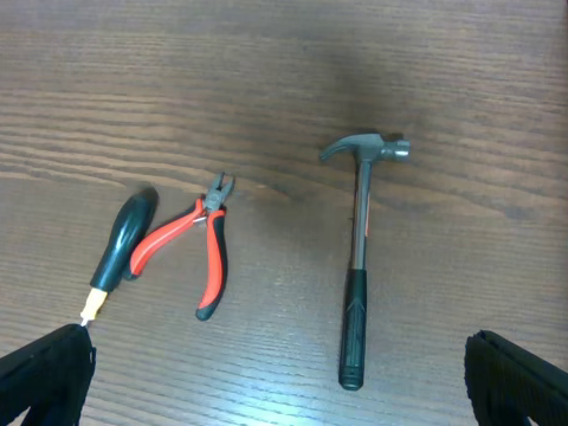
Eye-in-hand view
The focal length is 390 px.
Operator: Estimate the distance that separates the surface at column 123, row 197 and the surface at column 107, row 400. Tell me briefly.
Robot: Close to 15.4 centimetres.
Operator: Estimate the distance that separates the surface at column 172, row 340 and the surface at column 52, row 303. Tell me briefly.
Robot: Close to 10.1 centimetres.
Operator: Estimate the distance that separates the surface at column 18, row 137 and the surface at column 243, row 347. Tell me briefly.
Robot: Close to 26.3 centimetres.
